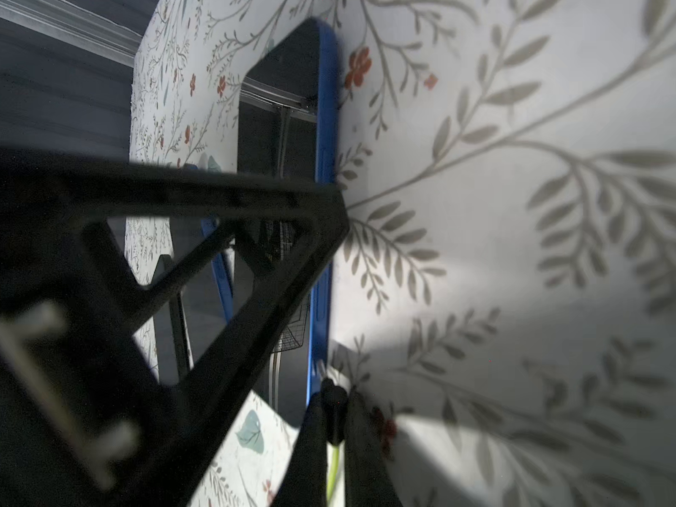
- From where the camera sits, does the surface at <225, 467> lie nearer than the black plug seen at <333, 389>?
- No
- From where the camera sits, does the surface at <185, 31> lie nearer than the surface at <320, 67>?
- No
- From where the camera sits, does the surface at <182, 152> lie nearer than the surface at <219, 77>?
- No
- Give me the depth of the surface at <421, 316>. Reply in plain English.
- Along the camera's viewing axis, the surface at <421, 316> is 8 centimetres out.
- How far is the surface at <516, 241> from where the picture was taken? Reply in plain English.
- The surface at <516, 241> appears at a camera distance of 6 centimetres.
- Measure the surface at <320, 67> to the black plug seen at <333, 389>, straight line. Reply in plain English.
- The 3D distance between the surface at <320, 67> and the black plug seen at <333, 389> comes to 11 centimetres.
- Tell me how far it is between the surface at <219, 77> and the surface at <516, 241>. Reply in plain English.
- Measured in 3D, the distance from the surface at <219, 77> to the surface at <516, 241> is 21 centimetres.
